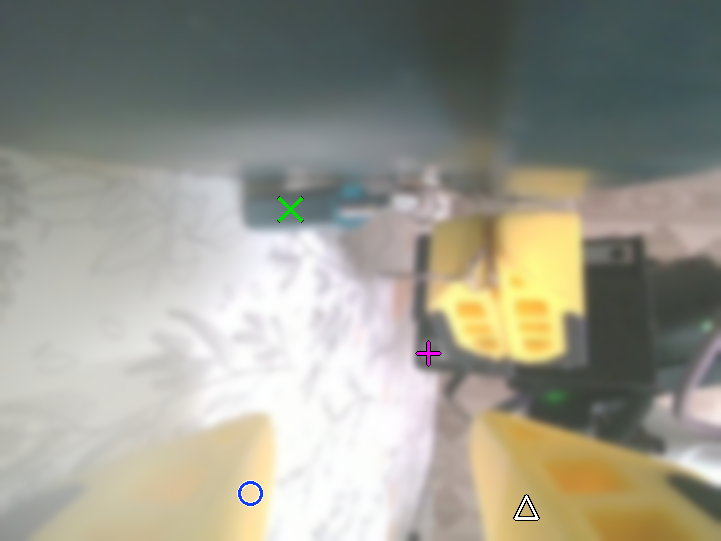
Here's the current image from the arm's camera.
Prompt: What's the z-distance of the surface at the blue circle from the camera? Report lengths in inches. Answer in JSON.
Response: {"result_in": 3.1}

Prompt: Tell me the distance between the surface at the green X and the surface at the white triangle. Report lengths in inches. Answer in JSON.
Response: {"result_in": 3.0}

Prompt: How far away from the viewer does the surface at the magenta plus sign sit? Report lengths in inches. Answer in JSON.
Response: {"result_in": 8.4}

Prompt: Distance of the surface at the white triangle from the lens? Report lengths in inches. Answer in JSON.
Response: {"result_in": 2.5}

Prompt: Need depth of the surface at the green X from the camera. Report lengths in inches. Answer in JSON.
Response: {"result_in": 4.2}

